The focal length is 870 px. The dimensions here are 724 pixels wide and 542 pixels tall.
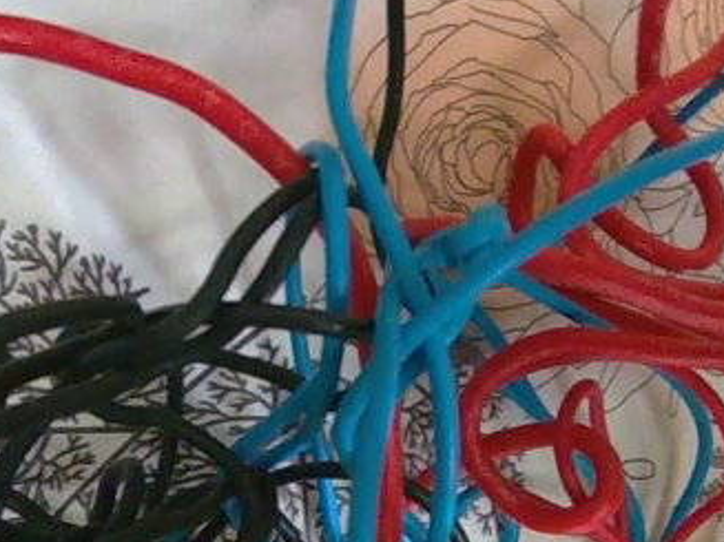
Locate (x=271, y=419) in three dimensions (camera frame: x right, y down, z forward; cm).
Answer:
(-0.9, 1.5, 8.4)

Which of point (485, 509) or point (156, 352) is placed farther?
point (485, 509)

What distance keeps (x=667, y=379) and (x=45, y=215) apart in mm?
81

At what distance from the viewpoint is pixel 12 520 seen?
8.9 centimetres

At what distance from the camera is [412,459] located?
10.4 centimetres

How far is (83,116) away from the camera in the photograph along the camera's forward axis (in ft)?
0.304

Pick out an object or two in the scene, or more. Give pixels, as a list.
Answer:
- cables (364, 332)

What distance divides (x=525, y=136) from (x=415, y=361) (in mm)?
48

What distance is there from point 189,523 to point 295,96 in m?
0.049

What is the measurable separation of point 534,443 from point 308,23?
0.054 m

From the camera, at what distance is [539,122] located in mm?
109

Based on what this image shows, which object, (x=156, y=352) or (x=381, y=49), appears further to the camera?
(x=381, y=49)

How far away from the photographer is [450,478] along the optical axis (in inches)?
2.68

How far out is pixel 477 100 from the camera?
0.350ft

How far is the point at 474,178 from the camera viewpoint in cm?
10.7

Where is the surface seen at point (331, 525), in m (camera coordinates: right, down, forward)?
(-0.004, 0.030, 0.098)

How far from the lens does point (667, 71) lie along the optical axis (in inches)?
4.53
